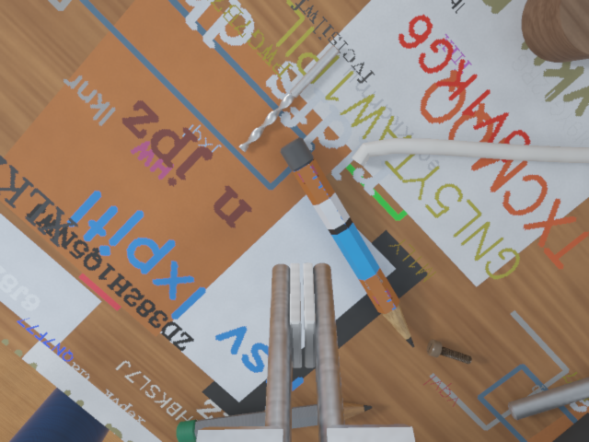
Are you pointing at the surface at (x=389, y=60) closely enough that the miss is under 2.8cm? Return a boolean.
False
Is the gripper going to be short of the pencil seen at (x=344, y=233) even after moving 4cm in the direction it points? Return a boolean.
True
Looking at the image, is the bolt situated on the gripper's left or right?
right
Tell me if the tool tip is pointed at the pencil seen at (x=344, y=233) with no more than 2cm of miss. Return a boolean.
False
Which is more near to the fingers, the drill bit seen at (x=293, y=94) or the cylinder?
drill bit
